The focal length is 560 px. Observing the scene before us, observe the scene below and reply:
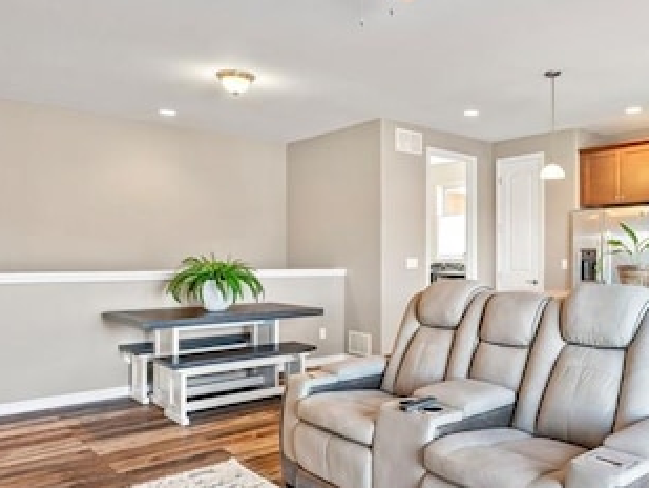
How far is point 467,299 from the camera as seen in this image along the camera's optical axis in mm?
2980

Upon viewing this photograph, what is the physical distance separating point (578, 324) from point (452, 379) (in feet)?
2.26

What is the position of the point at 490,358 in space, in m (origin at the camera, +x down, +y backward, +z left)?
(0.57, -2.66, -0.83)

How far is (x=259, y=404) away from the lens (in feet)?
15.9

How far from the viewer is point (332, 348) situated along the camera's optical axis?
250 inches

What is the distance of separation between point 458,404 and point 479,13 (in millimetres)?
2267

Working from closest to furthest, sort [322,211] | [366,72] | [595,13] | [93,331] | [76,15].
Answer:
[595,13] < [76,15] < [366,72] < [93,331] < [322,211]

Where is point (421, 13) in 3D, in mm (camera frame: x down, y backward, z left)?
(-1348, -3315, -592)

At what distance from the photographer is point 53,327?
17.0 ft

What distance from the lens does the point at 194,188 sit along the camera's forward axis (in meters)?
6.79

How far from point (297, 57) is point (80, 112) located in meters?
2.89

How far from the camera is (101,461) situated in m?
3.71

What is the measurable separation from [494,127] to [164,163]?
364 centimetres

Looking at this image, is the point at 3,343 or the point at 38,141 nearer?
the point at 3,343

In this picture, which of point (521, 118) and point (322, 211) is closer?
point (521, 118)

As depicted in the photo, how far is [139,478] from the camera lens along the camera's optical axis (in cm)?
339

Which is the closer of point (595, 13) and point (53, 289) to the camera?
point (595, 13)

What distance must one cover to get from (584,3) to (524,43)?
25.8 inches

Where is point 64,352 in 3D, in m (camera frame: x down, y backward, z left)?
(0.92, -5.19, 2.10)

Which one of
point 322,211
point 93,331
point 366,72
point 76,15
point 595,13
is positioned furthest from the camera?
point 322,211

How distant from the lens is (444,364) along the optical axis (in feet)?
9.41

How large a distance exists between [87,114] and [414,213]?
342 centimetres

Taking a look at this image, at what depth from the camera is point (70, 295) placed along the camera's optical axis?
5.24 meters
